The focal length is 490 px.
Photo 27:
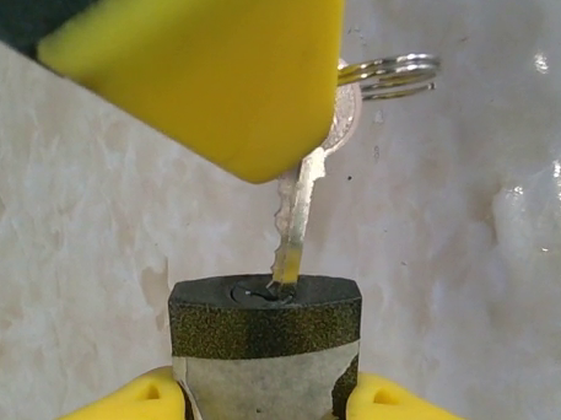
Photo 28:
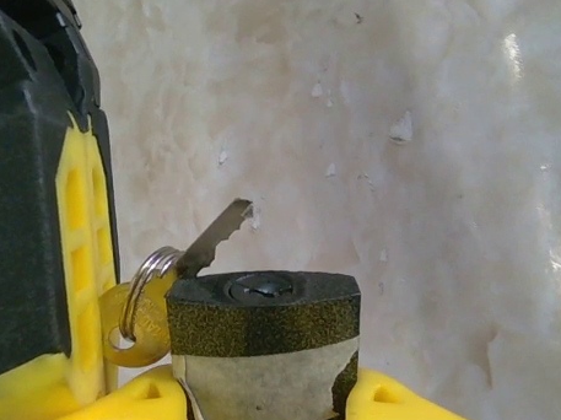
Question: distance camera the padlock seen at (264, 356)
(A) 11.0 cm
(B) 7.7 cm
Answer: B

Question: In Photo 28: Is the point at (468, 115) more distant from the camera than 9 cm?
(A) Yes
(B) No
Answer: A

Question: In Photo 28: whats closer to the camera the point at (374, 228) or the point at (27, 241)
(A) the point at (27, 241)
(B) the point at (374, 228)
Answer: A

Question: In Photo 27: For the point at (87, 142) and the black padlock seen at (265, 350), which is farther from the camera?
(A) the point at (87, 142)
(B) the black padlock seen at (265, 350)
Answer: A

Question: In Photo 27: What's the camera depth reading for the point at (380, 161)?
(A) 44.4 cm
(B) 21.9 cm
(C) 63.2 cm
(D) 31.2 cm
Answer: B

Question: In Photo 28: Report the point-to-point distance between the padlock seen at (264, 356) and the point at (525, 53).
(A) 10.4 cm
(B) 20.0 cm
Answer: B

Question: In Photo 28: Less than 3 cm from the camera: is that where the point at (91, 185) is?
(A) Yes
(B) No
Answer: B

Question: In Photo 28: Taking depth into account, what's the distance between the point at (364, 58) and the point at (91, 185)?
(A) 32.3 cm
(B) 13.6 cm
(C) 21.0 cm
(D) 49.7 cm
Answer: C

